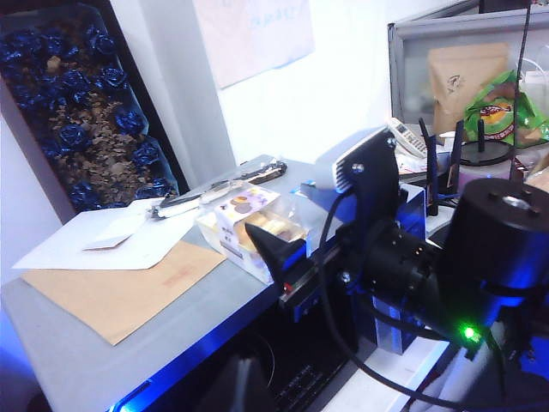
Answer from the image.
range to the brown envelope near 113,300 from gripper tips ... 35.1 cm.
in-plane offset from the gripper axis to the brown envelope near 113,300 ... 16.5 cm left / 19.9 cm down.
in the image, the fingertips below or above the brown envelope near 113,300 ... Below.
